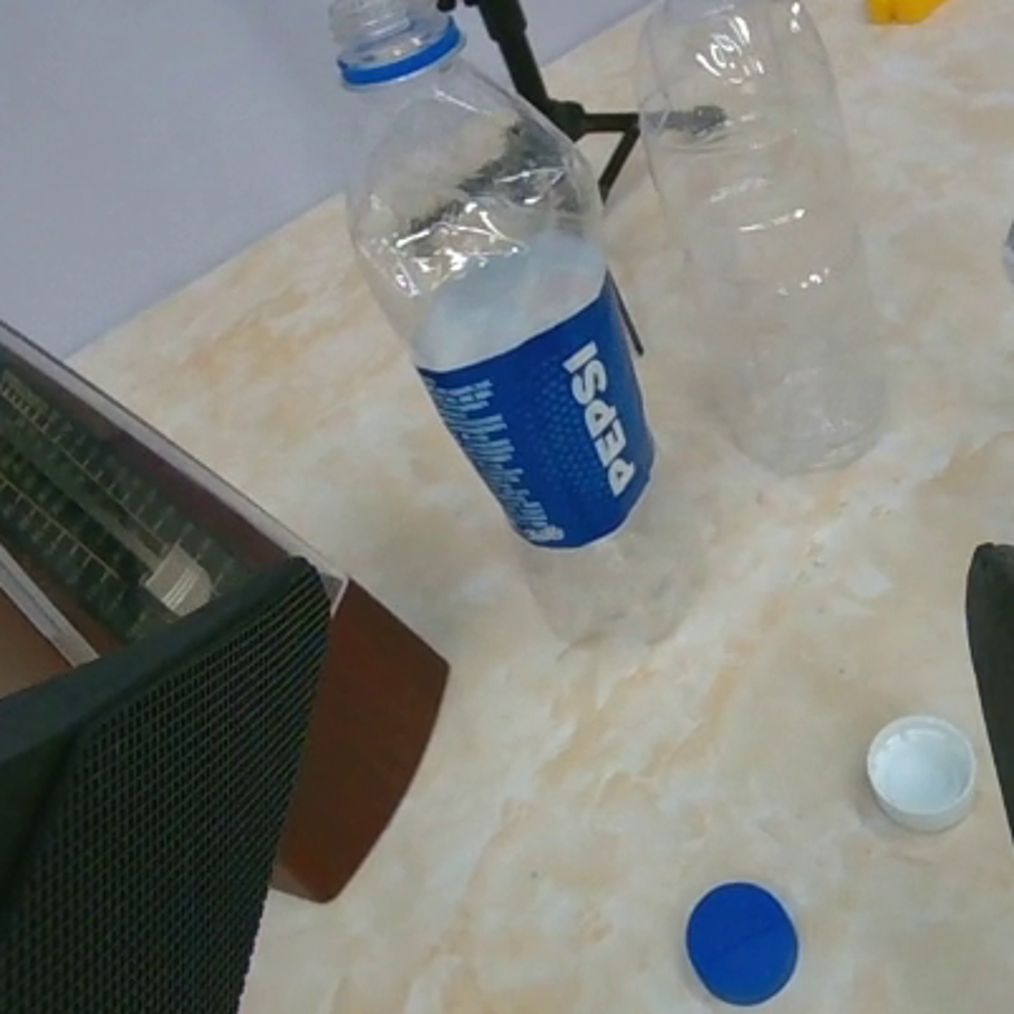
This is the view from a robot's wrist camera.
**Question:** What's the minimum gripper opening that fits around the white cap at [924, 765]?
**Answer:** 3.0 centimeters.

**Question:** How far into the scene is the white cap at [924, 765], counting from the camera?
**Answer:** 31.7 centimeters.

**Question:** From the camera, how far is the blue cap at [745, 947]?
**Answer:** 29.8 centimeters.

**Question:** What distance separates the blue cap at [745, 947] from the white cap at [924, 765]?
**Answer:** 7.2 centimeters.

